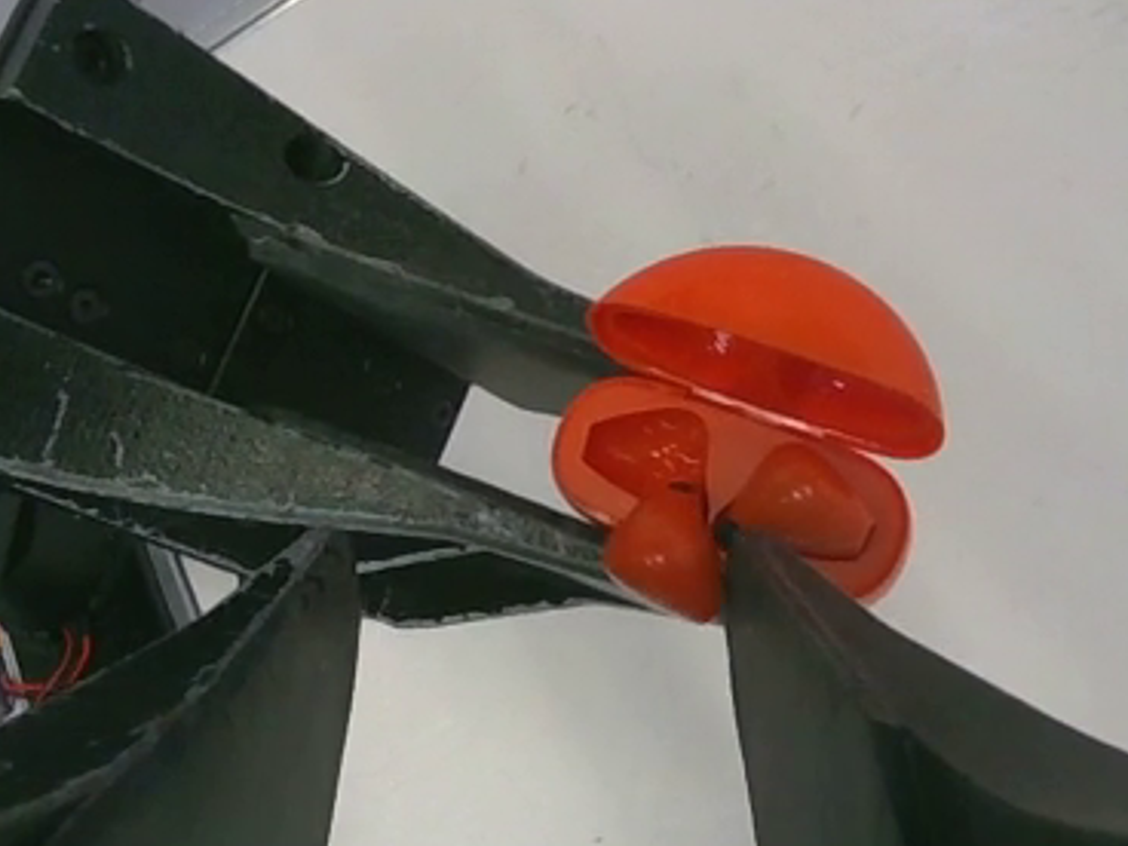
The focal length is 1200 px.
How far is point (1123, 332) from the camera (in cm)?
44.0
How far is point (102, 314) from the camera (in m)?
0.184
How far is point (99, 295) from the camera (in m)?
0.183
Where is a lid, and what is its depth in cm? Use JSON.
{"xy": [770, 332], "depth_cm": 14.6}
